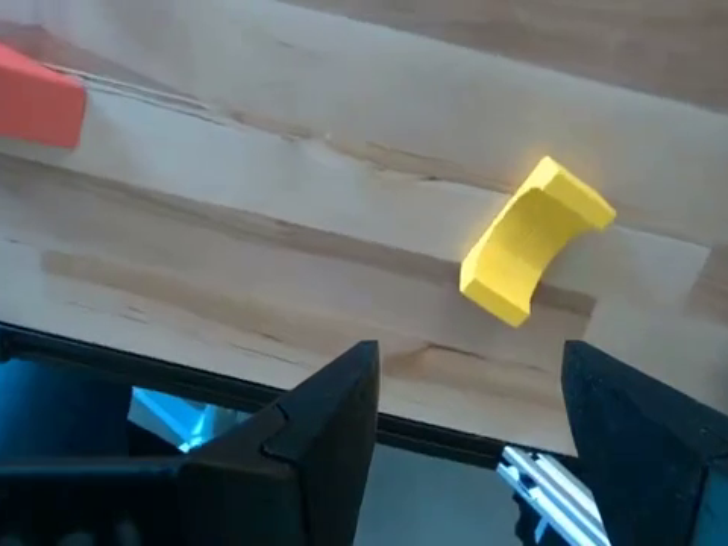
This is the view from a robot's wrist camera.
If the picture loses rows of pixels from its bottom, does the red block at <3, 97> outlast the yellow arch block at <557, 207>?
yes
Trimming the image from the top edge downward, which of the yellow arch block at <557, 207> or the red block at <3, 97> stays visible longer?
the yellow arch block
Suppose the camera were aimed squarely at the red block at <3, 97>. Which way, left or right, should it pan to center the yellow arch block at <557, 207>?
right
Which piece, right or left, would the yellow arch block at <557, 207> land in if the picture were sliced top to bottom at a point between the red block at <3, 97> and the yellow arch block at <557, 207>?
right
